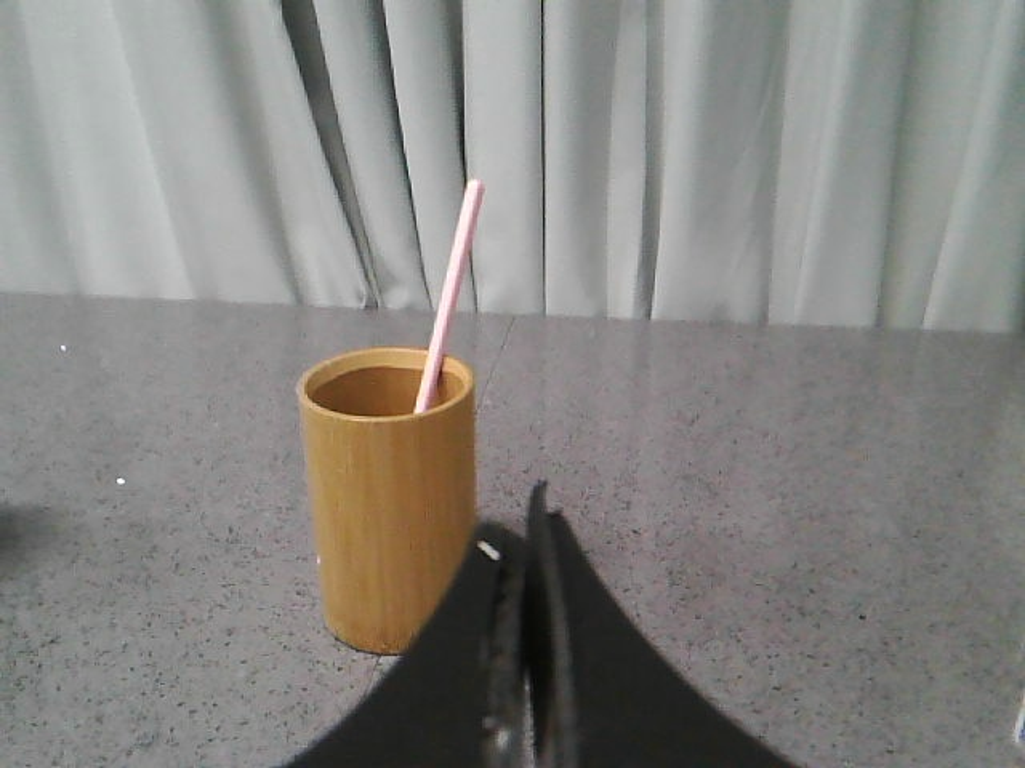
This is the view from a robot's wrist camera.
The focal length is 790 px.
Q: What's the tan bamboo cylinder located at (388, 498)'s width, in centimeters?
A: The breadth of the tan bamboo cylinder located at (388, 498) is about 7.6 centimeters.
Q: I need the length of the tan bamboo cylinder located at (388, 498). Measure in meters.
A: Based on the photo, the length of the tan bamboo cylinder located at (388, 498) is estimated at 0.149 meters.
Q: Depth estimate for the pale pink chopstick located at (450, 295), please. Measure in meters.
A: The camera is separated from the pale pink chopstick located at (450, 295) by 0.375 meters.
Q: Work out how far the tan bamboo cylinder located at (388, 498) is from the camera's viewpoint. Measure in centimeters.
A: The tan bamboo cylinder located at (388, 498) lies at roughly 34.7 centimeters from the camera.
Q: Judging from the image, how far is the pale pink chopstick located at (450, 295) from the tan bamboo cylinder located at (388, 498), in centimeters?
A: The pale pink chopstick located at (450, 295) and the tan bamboo cylinder located at (388, 498) are 9.9 centimeters apart.
